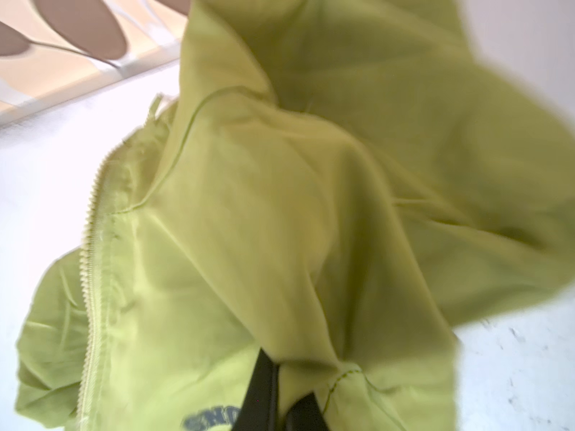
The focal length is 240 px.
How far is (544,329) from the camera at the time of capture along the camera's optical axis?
0.484 feet

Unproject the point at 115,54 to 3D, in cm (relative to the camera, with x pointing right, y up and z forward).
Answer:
(-19.4, 17.0, 26.1)

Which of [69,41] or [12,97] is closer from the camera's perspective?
[69,41]

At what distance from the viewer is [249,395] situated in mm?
64

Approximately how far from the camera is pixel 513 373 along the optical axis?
0.496ft

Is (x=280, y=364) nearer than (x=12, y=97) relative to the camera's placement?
Yes

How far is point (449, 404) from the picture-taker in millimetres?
157

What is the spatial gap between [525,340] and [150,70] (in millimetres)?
374

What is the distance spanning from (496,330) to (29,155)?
498mm

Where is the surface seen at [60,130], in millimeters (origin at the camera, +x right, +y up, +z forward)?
(-273, 96, 278)

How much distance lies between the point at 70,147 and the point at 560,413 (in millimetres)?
465

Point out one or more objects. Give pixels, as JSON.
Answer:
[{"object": "chest logo", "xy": [213, 419]}]

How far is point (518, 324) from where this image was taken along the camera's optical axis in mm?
151

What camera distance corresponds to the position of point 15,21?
8.32 inches

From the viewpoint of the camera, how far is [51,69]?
27.2 cm

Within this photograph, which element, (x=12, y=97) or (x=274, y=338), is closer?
(x=274, y=338)

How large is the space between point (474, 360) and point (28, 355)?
14.05 inches

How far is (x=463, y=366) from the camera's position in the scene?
0.158 m
